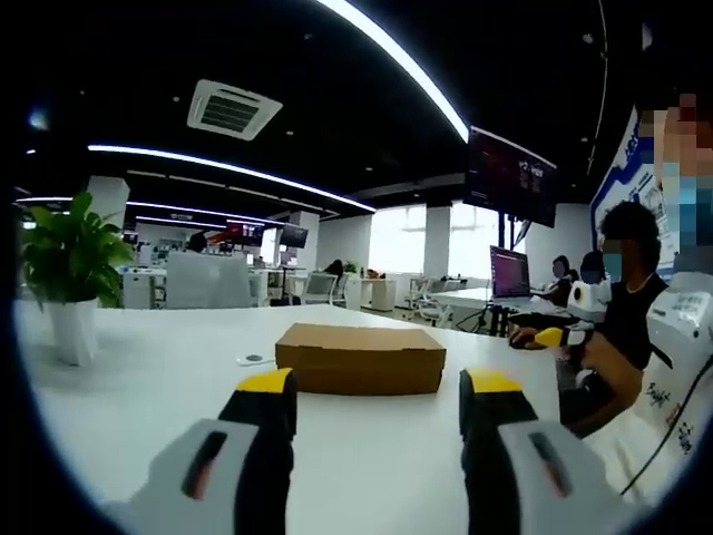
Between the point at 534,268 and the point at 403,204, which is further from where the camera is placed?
the point at 403,204

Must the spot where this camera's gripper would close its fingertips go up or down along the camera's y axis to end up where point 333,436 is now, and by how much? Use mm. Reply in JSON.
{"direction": "down", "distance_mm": 173}

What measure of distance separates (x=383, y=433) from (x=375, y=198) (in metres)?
5.725

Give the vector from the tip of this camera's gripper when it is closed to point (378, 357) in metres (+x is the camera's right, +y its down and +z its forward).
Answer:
(0.010, 0.095, 0.253)

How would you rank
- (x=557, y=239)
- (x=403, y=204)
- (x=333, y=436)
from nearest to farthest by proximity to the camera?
(x=333, y=436) < (x=557, y=239) < (x=403, y=204)

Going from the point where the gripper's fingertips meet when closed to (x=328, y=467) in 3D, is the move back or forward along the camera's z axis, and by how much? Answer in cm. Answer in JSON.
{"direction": "forward", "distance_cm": 6.9}

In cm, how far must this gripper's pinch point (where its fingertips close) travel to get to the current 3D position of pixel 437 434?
25.0

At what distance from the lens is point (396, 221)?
19.010ft

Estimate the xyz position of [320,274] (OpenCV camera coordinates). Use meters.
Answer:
(-0.688, 0.049, 2.977)

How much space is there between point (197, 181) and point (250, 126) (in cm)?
282.4

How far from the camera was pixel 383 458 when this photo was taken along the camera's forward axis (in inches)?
8.59

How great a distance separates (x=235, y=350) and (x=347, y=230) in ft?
19.339

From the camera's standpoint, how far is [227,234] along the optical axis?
115.84 inches

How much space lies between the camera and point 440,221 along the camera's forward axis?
5120 millimetres

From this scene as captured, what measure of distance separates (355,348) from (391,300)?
15.809ft

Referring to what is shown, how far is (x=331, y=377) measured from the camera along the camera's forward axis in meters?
0.372

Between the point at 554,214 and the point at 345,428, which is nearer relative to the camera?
the point at 345,428

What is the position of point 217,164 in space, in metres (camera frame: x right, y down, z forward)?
(-2.545, -1.737, 2.914)

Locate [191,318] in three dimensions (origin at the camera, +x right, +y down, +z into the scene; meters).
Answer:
(-0.675, 0.175, 0.660)

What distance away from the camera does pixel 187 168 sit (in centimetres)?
308.9

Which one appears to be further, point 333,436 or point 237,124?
point 237,124

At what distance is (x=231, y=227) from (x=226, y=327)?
293.1cm

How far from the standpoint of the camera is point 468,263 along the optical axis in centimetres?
468.7

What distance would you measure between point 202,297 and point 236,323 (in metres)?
0.335

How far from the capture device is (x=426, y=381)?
390mm

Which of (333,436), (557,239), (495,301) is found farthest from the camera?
(557,239)

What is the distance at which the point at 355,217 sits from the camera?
614.1 centimetres
